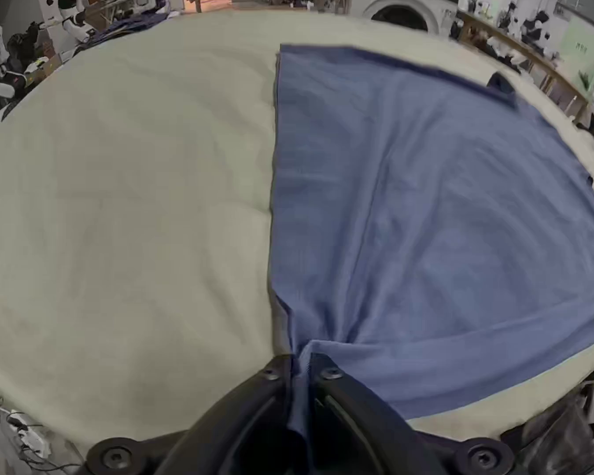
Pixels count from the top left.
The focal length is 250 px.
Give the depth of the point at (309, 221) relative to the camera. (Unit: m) It's about 0.175 m away.
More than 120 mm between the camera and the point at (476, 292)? Yes
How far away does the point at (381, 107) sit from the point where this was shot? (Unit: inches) I'd estimate 10.3 in.
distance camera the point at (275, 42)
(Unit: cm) Roughly 36.9 cm.
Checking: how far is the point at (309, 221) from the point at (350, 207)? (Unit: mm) Best guess: 32 mm.
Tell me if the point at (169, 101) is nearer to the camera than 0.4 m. Yes
